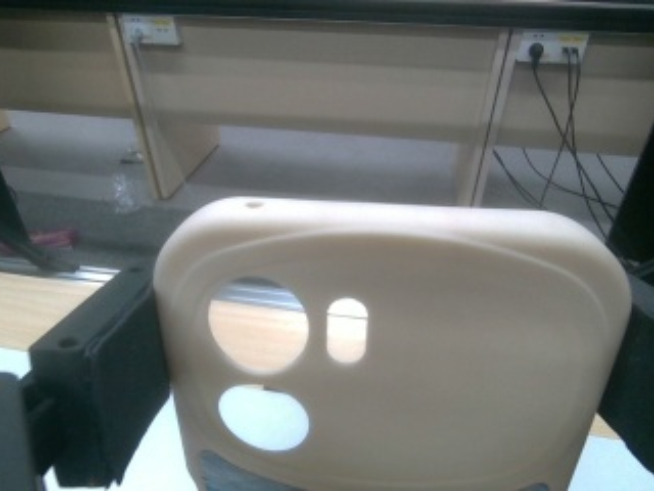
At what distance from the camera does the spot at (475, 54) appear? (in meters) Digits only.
1.3

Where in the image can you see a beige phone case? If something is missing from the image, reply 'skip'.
(395, 346)

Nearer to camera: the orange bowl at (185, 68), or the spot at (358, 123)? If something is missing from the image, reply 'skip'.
skip

